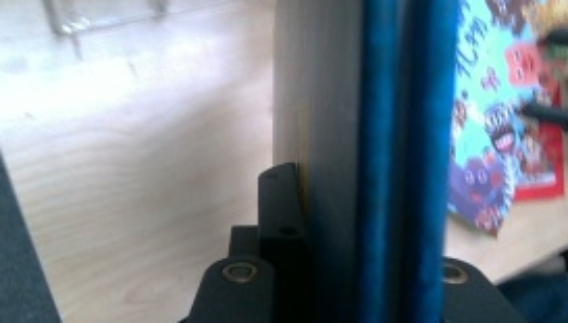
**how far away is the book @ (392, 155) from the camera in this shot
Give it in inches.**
approx. 2.0 in

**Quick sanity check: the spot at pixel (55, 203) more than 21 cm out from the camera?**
yes

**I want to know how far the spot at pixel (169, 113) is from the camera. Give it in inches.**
approx. 14.1 in

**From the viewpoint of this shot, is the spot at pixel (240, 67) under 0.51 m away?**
yes

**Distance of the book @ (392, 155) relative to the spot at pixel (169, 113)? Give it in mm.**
approx. 326 mm

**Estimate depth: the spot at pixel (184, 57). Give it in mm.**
approx. 367 mm

